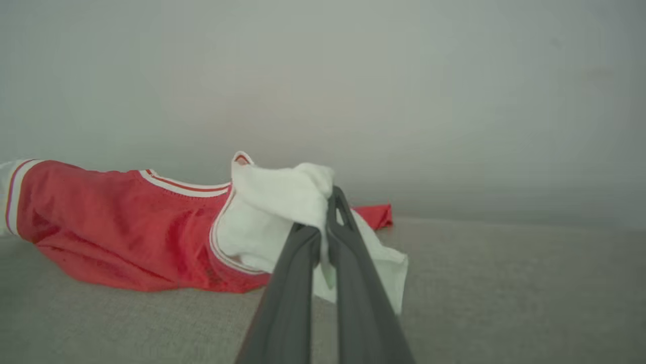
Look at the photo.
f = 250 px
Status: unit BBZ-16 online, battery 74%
Operator: What's the depth of point (348, 42) in this frame? [cm]
Robot: 23.1
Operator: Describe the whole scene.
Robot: Red and white fabric lies bunched up on a plain grey surface, with a pale, greenish-grey wall behind it. A dark gripper reaches in from the bottom of the view and pinches part of the white fabric.
Operator: Given 30 centimetres, is the point near (504, 282) nearer the camera than that? Answer yes or no.
Robot: Yes
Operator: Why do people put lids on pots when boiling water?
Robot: A lid traps heat, so the water boils faster.
Operator: Calculate the distance from point (590, 316) to the point near (504, 282). [cm]
Robot: 5.1
Operator: Which one is deeper in the image, point (488, 243) or point (590, 316)?
Robot: point (488, 243)
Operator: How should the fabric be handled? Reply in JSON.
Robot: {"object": "red and white fabric", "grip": "pinch a fold gently", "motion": "lift slowly", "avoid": "pulling hard or snagging the cloth"}
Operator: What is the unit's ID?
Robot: BBZ-16
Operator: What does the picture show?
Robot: A gripper is holding white fabric next to red fabric with white trim on a grey surface.
